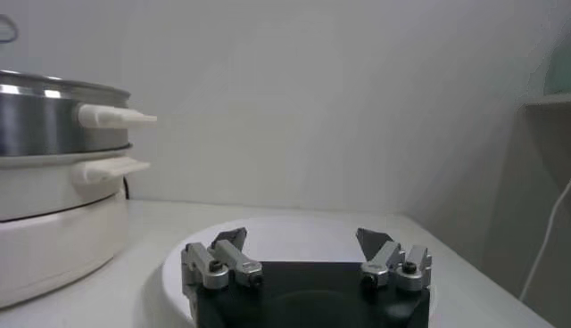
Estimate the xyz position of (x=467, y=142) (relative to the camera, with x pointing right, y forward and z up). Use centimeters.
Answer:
(41.3, 67.0, 5.3)

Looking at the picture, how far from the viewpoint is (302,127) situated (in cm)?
65.6

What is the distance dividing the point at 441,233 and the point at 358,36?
1.643 ft

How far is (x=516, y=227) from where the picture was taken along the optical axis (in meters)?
0.706

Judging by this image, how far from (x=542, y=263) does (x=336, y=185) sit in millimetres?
545

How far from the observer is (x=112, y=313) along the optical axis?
28.2cm

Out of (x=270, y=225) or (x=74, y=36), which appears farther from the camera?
(x=74, y=36)

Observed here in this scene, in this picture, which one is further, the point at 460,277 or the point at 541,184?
the point at 541,184

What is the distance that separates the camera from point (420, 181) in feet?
2.240

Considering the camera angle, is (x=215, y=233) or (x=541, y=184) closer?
(x=215, y=233)

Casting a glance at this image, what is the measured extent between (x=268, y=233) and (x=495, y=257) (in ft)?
1.990

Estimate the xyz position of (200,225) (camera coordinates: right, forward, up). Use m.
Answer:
(-0.164, 0.539, -0.110)

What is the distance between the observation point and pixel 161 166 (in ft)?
2.173

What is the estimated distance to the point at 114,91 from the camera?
345 millimetres

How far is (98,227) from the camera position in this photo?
337mm

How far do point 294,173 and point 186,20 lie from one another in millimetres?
403

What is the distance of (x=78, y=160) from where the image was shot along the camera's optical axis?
0.979ft
